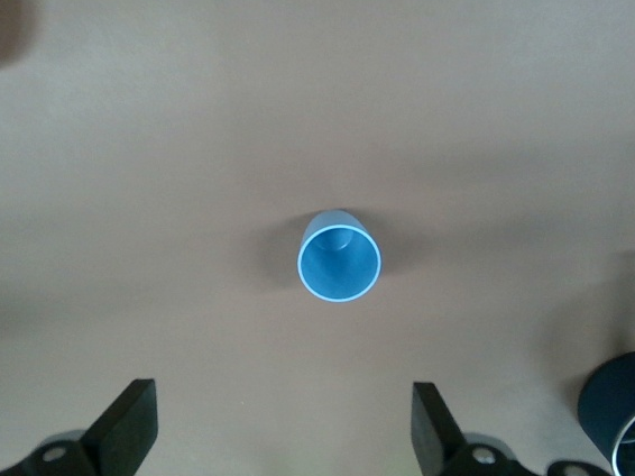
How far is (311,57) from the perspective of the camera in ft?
1.462

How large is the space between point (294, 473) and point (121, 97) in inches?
21.56

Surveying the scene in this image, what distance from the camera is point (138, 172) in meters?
0.479

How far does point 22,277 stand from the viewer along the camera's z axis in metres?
0.516

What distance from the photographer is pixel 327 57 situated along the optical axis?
0.446m

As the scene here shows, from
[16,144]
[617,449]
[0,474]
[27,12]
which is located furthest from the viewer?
[617,449]

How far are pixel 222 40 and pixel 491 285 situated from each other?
41.8cm

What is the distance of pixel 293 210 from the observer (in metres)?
0.498

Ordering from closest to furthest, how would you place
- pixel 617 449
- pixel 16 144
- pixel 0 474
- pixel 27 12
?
pixel 0 474, pixel 27 12, pixel 16 144, pixel 617 449

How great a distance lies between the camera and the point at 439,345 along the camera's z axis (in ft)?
1.846

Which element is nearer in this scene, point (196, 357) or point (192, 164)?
point (192, 164)

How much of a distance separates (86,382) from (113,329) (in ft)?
0.302

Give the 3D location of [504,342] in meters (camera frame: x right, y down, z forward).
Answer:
(0.243, 0.137, 0.564)

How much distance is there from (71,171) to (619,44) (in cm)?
60.4

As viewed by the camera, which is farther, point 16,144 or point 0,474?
point 16,144

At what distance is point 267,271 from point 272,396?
0.183m

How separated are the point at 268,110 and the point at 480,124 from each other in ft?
0.758

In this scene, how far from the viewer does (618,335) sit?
1.855 ft

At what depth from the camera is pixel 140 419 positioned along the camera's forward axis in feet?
0.451

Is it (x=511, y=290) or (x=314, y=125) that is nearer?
(x=314, y=125)

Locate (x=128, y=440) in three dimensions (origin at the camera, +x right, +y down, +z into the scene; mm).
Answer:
(-56, 60, 128)

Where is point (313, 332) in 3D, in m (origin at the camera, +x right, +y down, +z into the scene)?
(-0.005, 0.120, 0.552)

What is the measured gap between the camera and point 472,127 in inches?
18.63
